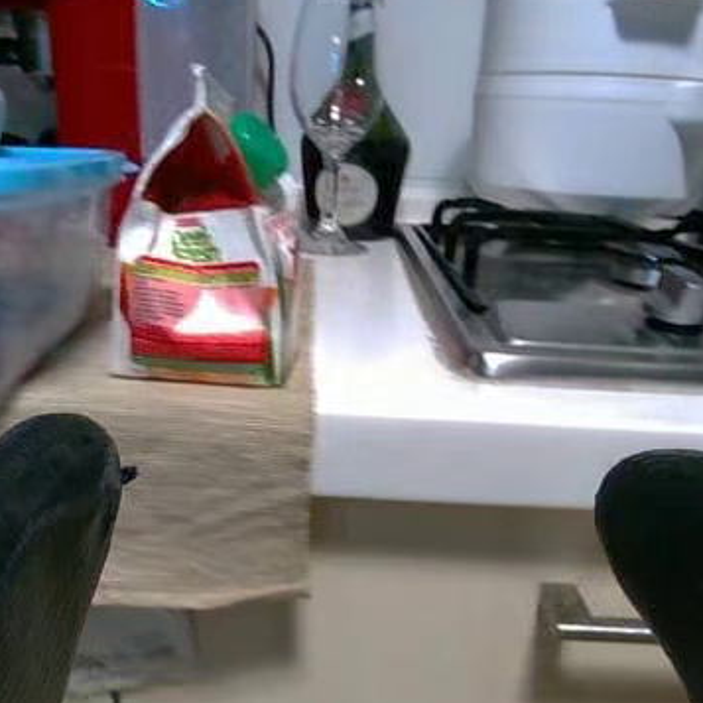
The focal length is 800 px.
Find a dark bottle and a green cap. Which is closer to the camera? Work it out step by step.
Dark bottle: at (373, 170), depth ~ 66.3 cm
Green cap: at (262, 150), depth ~ 28.8 cm
Compare the depths: 28.8 < 66.3
Closer to the camera: green cap
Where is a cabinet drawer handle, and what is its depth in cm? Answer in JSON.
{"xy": [566, 617], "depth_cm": 30.5}
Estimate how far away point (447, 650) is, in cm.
31.8
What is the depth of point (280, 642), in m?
0.314
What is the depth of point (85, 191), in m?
0.283
